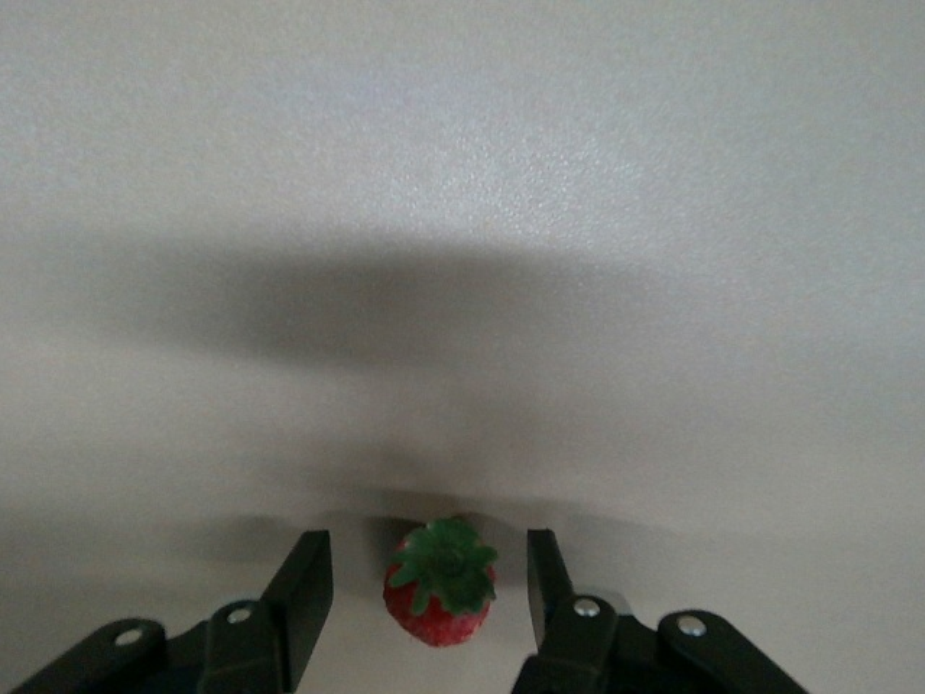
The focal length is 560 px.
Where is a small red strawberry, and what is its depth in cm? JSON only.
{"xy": [438, 592], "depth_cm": 14.8}
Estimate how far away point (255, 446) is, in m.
0.164
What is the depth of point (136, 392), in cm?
16.0
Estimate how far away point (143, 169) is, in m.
0.149
